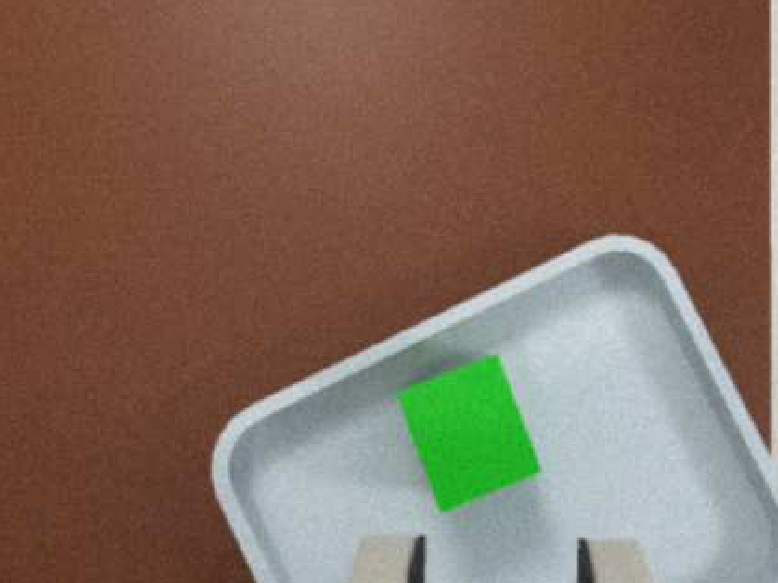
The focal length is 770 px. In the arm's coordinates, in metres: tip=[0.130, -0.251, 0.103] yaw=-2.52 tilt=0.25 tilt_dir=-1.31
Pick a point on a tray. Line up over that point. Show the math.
Tray: at (509, 554)
Going straight down, the gripper lands at: (481, 512)
Error right in the image: about 0.010 m
Error up in the image: about -0.013 m
Image right, in the arm's axes = (cos(yaw), sin(yaw)) = (cos(-2.52), sin(-2.52)) = (-0.813, -0.582)
Image up, in the arm's axes = (-sin(yaw), cos(yaw)) = (0.582, -0.813)
Move = error right * image right + error up * image up = 0.010 * (-0.813, -0.582) + (-0.013) * (0.582, -0.813) = (-0.016, 0.005) m
Target = tip + move = (0.130, -0.251) + (-0.016, 0.005) = (0.114, -0.246) m
Length of the move = sqrt((-0.016)^2 + 0.005^2) = 0.017 m
Lined up before moving (within 0.02 m)? 0.017 < 0.02, so yes
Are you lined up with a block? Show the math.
Block: at (468, 433)
Going straight down, the gripper lands at: (481, 512)
Error right in the image: about -0.006 m
Error up in the image: about 0.028 m
Image right, in the arm's axes = (cos(yaw), sin(yaw)) = (cos(-2.52), sin(-2.52)) = (-0.813, -0.582)
Image up, in the arm's axes = (-sin(yaw), cos(yaw)) = (0.582, -0.813)
Move = error right * image right + error up * image up = -0.006 * (-0.813, -0.582) + 0.028 * (0.582, -0.813) = (0.021, -0.019) m
Target = tip + move = (0.130, -0.251) + (0.021, -0.019) = (0.151, -0.270) m
Length of the move = sqrt(0.021^2 + (-0.019)^2) = 0.028 m
Lined up (within 0.02 m)? 0.028 >= 0.02, so no
